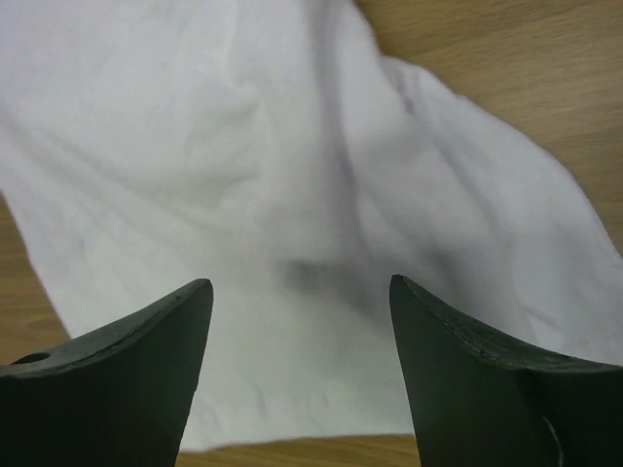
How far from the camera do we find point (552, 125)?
0.470 ft

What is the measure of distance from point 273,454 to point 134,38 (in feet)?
0.793

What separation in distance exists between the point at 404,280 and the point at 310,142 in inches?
3.09

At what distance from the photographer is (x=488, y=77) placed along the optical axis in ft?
0.482

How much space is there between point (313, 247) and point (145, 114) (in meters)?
0.115

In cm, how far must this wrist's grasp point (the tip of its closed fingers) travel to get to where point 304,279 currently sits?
4.3

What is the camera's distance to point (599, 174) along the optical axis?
14.1 cm

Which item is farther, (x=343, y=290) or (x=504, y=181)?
(x=343, y=290)

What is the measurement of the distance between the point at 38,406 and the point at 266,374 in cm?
16.4

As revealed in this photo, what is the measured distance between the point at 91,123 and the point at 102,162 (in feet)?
0.076

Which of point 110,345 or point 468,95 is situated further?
point 468,95

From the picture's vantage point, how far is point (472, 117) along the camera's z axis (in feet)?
0.498

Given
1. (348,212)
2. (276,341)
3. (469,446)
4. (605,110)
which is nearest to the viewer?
(469,446)

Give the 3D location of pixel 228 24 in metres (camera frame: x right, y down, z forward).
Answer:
(-0.040, -0.099, 0.178)

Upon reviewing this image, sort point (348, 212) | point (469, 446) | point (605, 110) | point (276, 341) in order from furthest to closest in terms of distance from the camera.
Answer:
point (276, 341), point (348, 212), point (605, 110), point (469, 446)

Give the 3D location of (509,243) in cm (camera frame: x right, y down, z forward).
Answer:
(8.0, 0.3, 15.7)

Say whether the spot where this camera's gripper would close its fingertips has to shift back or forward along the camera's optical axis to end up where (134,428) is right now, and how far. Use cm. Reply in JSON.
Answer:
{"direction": "back", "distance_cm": 6.3}

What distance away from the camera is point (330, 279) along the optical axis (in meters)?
0.187

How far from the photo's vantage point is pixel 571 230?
14.8 centimetres

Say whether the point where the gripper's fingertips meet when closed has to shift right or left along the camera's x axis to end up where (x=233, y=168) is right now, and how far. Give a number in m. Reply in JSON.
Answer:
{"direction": "left", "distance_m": 0.035}

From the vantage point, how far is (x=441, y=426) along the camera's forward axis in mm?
92

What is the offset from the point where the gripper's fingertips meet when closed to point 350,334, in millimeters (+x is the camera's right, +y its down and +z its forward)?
(24, 29, 40)

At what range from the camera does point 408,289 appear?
12.6 centimetres

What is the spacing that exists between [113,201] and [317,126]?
0.435ft

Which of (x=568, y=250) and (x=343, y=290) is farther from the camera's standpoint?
(x=343, y=290)

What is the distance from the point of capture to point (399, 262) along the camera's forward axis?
174 millimetres

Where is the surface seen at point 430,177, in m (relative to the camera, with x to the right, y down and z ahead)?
(0.049, -0.025, 0.162)
